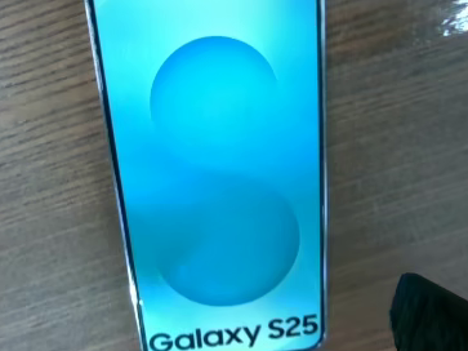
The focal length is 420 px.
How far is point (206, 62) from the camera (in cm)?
12.8
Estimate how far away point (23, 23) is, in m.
0.127
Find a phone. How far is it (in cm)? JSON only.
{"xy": [206, 13], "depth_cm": 12.4}
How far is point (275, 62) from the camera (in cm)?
13.0
